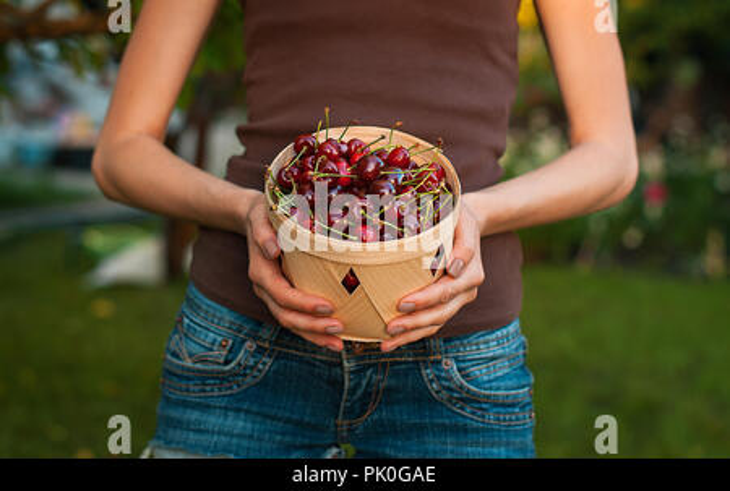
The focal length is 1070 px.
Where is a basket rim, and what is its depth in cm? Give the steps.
Position in the image: (365, 245)
Edge pixels: (266, 201), (459, 201)
Apparent span = 459 - 266 = 193 px
Physical span ≈ 16.9 cm
Distance from the camera = focal length · physical span / apparent span = 1070 · 16.9 / 193 = 93.7 cm
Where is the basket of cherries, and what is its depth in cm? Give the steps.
Position in the image: (362, 219)
Edge pixels: (347, 127), (382, 339)
Apparent span = √((382 - 347)² + (339 - 127)²) = 215 px
Physical span ≈ 19.4 cm
Distance from the camera = focal length · physical span / apparent span = 1070 · 19.4 / 215 = 96.5 cm
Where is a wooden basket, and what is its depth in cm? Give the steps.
Position in the image: (365, 258)
Edge pixels: (334, 316), (429, 143)
Apparent span = √((429 - 334)² + (316 - 143)²) = 197 px
Physical span ≈ 17.7 cm
Distance from the camera = focal length · physical span / apparent span = 1070 · 17.7 / 197 = 96.1 cm
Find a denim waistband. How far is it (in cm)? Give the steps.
Position in the image: (351, 347)
Edge pixels: (182, 308), (519, 337)
Apparent span = √((519 - 182)² + (337 - 308)²) = 338 px
Physical span ≈ 34.4 cm
Distance from the camera = focal length · physical span / apparent span = 1070 · 34.4 / 338 = 108.9 cm
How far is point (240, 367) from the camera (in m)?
1.09
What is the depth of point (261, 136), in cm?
112.3
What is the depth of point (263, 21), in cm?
111.6
